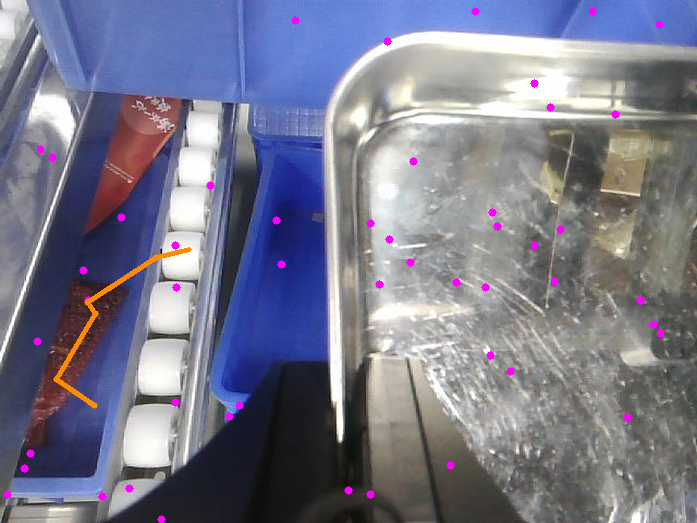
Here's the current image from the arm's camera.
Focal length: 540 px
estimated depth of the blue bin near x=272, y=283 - 85.2 cm
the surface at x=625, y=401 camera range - 17.4 cm
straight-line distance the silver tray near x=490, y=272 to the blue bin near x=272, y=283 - 69.1 cm
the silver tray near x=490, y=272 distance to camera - 18.1 cm
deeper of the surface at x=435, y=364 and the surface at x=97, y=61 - the surface at x=97, y=61
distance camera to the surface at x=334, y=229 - 14.4 cm
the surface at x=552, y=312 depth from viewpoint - 18.0 cm
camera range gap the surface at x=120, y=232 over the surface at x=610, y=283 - 60.0 cm
